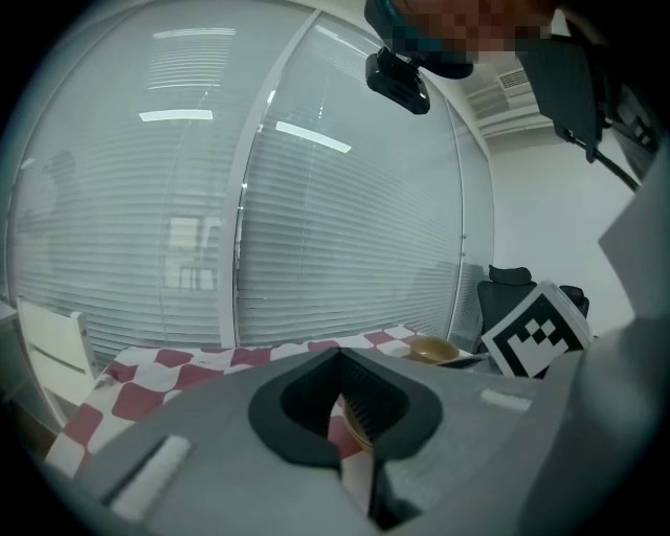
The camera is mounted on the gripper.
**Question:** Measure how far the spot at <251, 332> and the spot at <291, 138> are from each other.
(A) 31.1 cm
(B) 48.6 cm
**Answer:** B

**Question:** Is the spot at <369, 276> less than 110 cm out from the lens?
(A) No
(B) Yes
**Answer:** B

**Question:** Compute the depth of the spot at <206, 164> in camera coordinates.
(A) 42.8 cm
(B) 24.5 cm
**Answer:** B

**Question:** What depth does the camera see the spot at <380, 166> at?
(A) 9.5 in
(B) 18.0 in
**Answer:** B

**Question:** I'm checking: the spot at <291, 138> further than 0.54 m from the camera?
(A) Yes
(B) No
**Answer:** B

